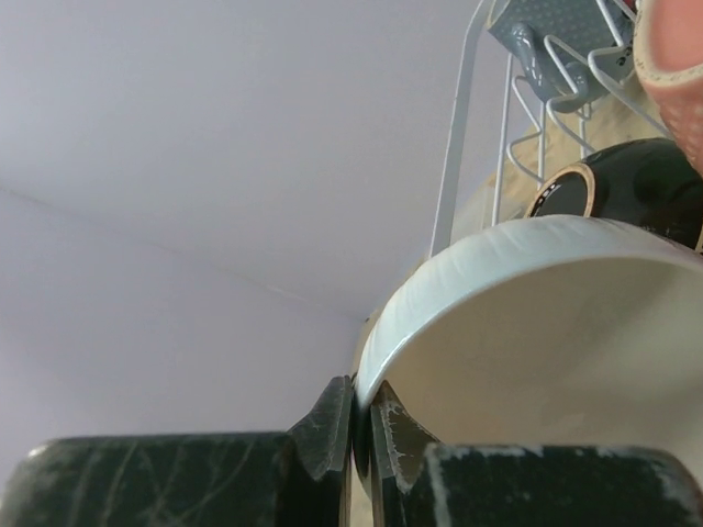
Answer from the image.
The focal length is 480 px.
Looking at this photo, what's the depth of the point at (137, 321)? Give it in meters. About 0.841m from the camera.
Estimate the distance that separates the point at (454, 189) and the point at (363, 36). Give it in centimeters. It's about 26.6cm.
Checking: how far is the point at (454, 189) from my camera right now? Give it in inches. That's 11.3in.
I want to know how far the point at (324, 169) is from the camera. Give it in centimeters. The point at (324, 169) sits about 64.1cm away.
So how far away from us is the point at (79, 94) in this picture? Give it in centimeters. Estimated at 63.9cm.
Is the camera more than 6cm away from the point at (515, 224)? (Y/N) Y
